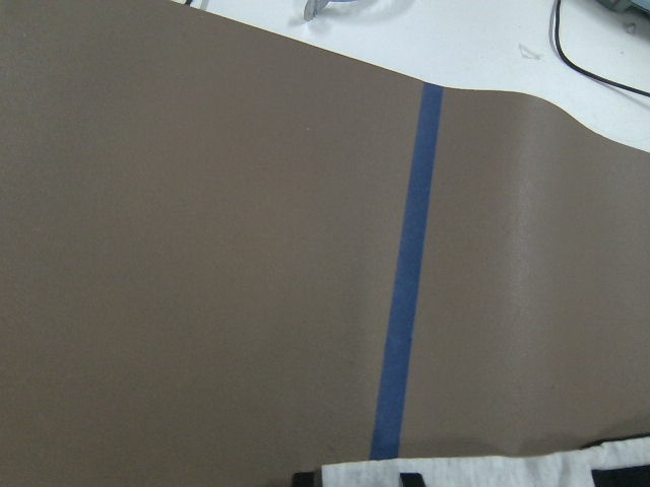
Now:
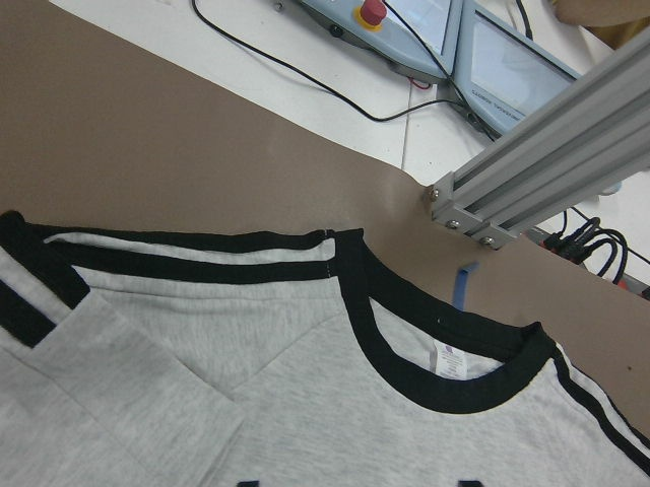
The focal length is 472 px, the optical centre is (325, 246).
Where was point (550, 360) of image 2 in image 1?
out of view
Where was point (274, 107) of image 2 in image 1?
out of view
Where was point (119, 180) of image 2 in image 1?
out of view
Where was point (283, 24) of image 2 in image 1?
[641, 48]
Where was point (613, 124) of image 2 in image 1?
out of view
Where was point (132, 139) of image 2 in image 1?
out of view
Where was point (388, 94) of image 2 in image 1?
out of view
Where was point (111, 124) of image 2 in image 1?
out of view
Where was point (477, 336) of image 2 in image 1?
out of view
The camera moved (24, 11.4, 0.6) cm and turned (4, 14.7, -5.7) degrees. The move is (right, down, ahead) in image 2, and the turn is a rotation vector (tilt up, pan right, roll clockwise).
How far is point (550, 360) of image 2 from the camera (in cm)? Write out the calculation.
Same point in image 1: out of view, so can't triangulate
Depth by eye ≈ 33.6 cm
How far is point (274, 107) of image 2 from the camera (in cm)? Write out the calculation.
Same point in image 1: out of view, so can't triangulate
Depth by eye ≈ 46.8 cm
